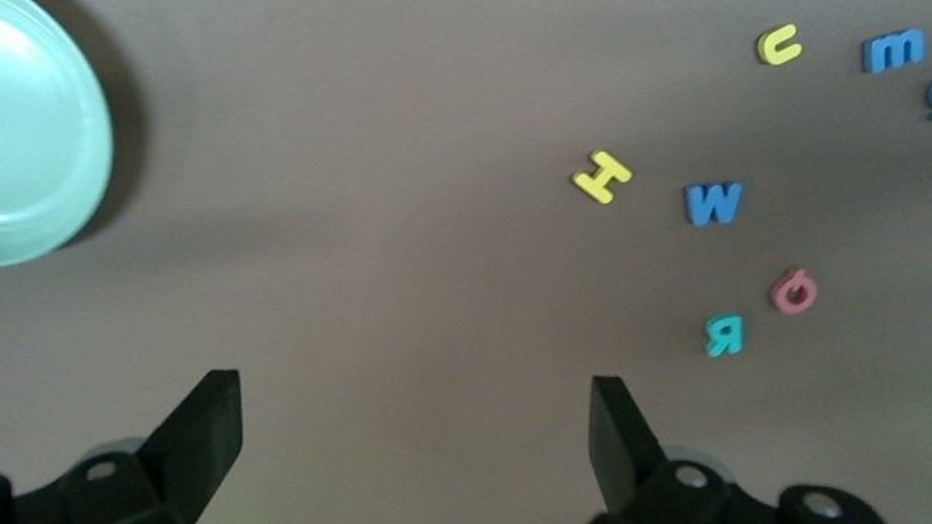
forward TCP travel left to the blue letter at (713, 199): 28 cm.
L/R of the blue letter at (713, 199) w.r.t. gripper: Right.
planar end effector move to the blue plate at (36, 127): Left 27 cm and up 8 cm.
fingertip plane to the blue plate: 23 cm.
